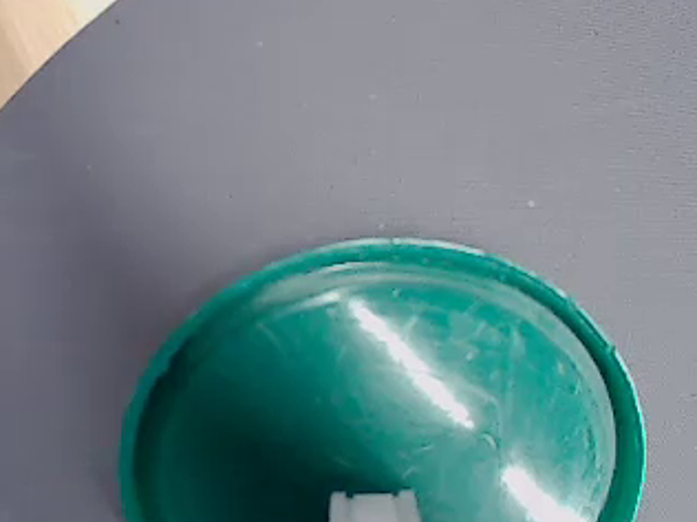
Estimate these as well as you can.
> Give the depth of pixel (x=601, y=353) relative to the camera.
about 3.5 in
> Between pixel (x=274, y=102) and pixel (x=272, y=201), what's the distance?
about 0.6 in
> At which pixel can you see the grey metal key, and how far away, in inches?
I can't see the grey metal key here.
